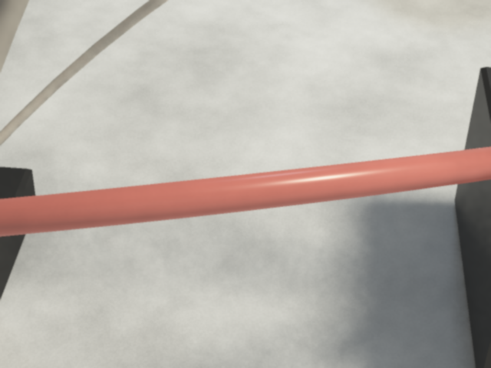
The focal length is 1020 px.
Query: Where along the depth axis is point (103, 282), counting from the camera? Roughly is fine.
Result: 44 centimeters.
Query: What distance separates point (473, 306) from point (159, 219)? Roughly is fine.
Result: 18 centimeters.
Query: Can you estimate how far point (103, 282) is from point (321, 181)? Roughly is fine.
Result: 18 centimeters.
